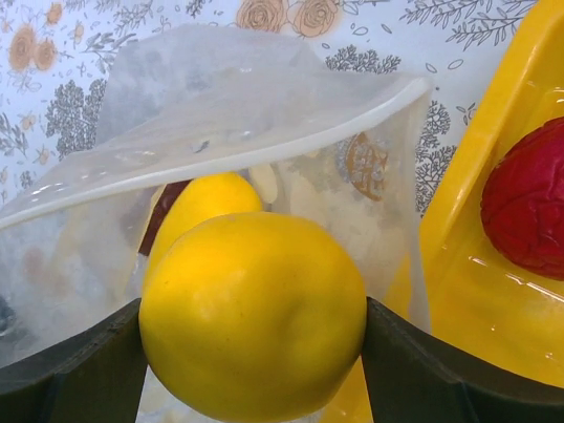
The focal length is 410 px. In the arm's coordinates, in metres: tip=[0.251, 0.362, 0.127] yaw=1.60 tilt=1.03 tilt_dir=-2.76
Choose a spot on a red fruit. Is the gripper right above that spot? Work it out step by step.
Red fruit: at (538, 199)
Spot straight below the gripper: (349, 299)
Gap right in the image ≈ 0.090 m
Gap up in the image ≈ 0.039 m
Image right, in the arm's axes = (cos(yaw), sin(yaw)) = (cos(1.60), sin(1.60)) = (-0.029, 1.000)
Image up, in the arm's axes = (-sin(yaw), cos(yaw)) = (-1.000, -0.029)
Move = gap right · image right + gap up · image up = 0.090 · (-0.029, 1.000) + 0.039 · (-1.000, -0.029) = (-0.042, 0.089) m
New position = tip + move = (0.251, 0.362) + (-0.042, 0.089) = (0.209, 0.451) m
Distance to move = √((-0.042)² + 0.089²) = 0.098 m
Lined up (within 0.02 m)? 0.098 ≥ 0.02, so no
